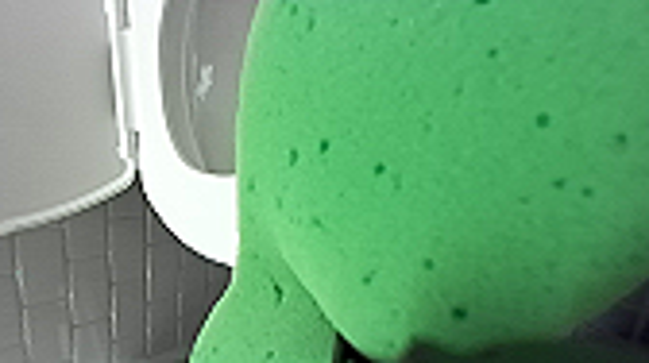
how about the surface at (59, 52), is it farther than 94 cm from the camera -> no
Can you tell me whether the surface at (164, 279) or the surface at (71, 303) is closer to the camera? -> the surface at (71, 303)
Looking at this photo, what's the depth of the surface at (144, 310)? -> approx. 85.9 cm
